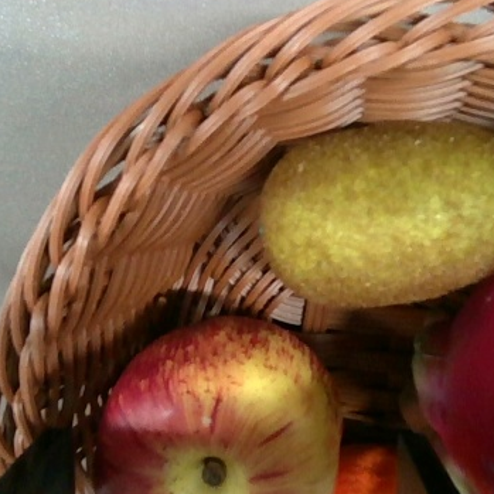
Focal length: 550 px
If the brown woven basket near (x=153, y=181) were pushed sideways toward the image's middle, would it go left or right?

right

Relative to the brown woven basket near (x=153, y=181), is steering to the left a move away from or toward it?

toward

